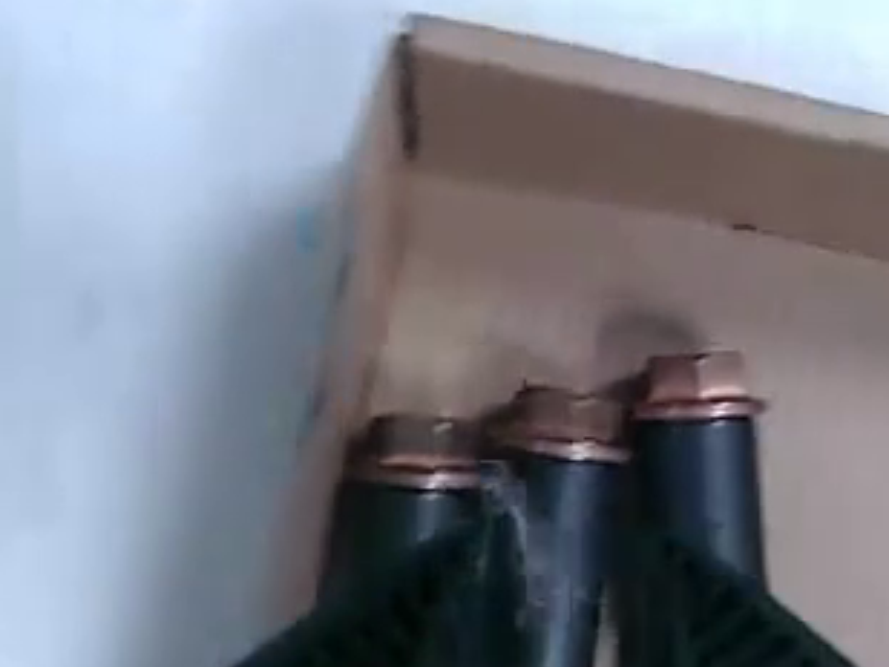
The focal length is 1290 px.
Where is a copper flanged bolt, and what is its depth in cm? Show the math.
Pixel: (703, 386)
Edges: (643, 385), (746, 385)
Size in the image = 746 − 643 = 103 px
Real size ≈ 1.4 cm
Distance from the camera = focal length × real size ÷ size in the image = 1290 × 1.4 ÷ 103 = 17.5 cm
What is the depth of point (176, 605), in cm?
18.4
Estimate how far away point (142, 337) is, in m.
0.186
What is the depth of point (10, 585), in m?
0.182
